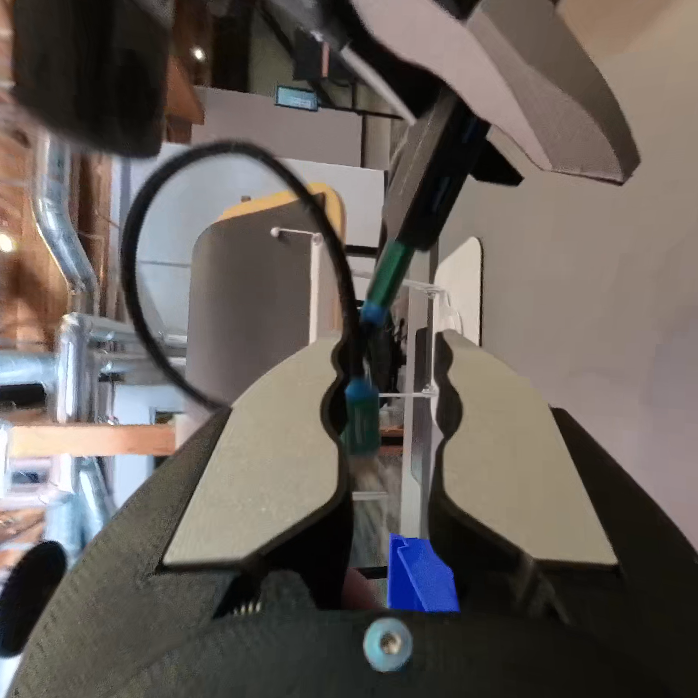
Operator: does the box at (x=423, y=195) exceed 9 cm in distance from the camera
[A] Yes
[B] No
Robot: A
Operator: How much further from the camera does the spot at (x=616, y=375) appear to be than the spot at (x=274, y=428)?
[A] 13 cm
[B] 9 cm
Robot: A
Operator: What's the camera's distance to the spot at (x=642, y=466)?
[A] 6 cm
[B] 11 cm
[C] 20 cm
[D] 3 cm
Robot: C
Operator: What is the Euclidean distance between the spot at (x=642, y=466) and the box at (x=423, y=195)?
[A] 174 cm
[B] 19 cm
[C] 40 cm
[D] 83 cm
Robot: B
